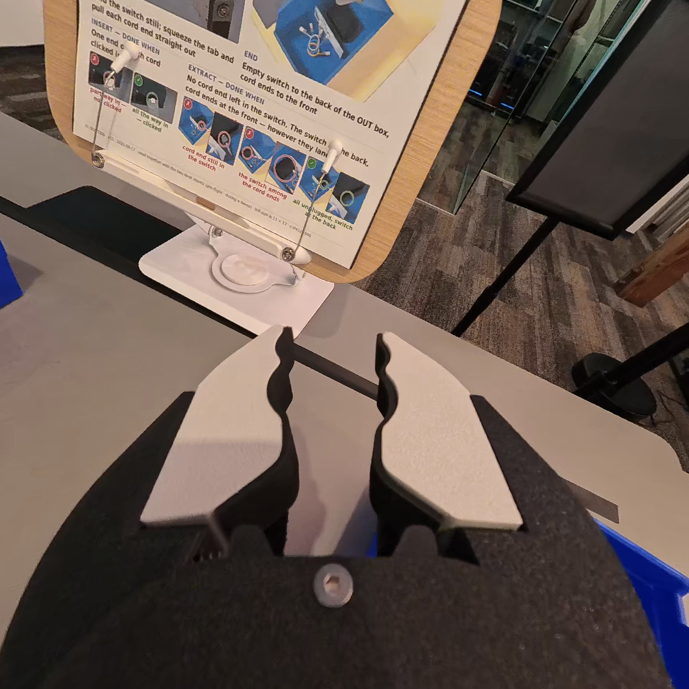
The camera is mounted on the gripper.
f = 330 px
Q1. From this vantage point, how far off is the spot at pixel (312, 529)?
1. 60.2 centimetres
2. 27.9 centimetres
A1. 2.

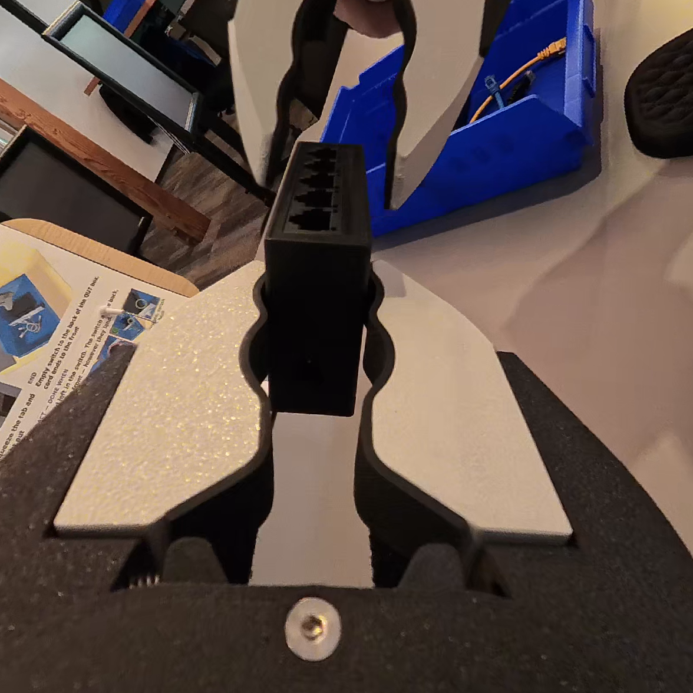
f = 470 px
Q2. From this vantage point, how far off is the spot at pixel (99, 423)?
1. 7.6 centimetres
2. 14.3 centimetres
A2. 1.

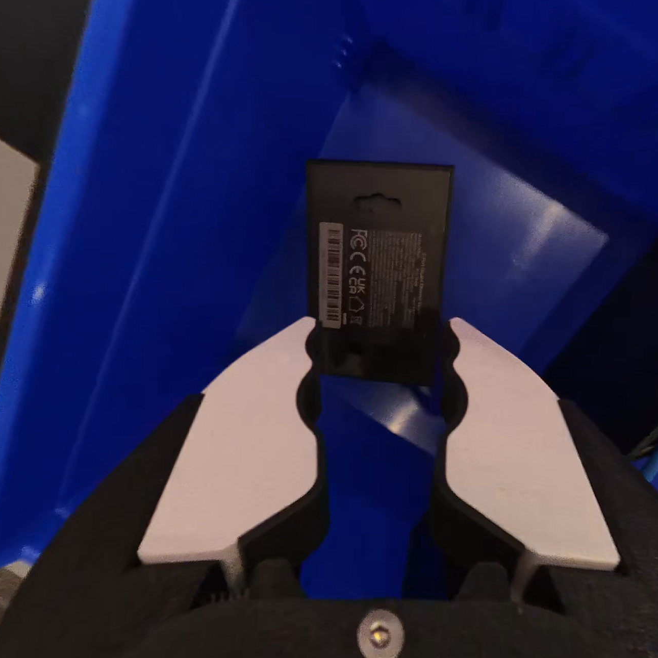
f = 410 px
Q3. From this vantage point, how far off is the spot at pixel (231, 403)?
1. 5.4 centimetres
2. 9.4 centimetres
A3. 2.

